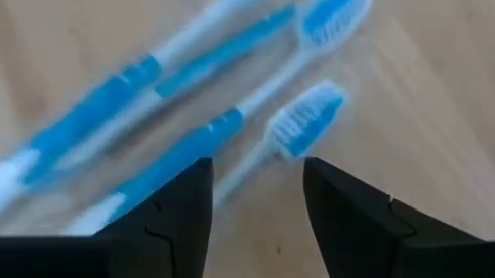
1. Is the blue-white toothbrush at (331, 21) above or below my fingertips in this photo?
Above.
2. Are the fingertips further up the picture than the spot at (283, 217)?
Yes.
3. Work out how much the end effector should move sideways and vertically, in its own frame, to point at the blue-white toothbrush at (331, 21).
3.1 cm right and 4.5 cm up.
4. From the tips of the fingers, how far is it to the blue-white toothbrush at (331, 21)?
Roughly 6.6 cm.
